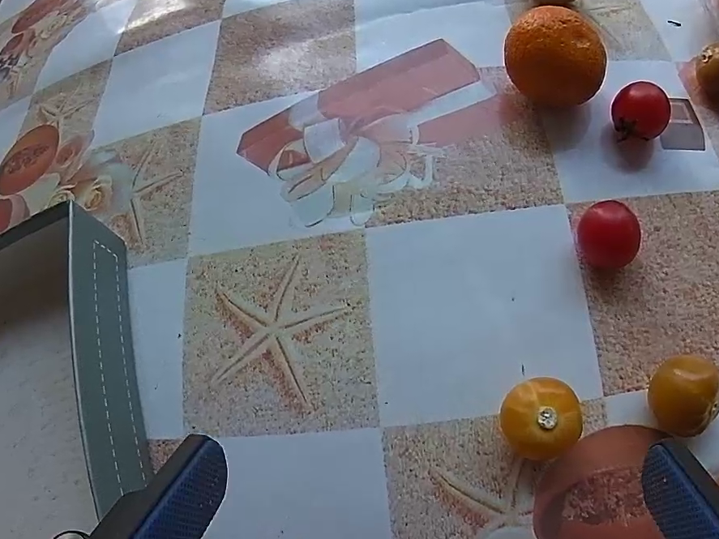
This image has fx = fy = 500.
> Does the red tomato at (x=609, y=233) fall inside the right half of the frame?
yes
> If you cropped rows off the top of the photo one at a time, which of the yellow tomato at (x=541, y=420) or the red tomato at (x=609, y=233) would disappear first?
the red tomato
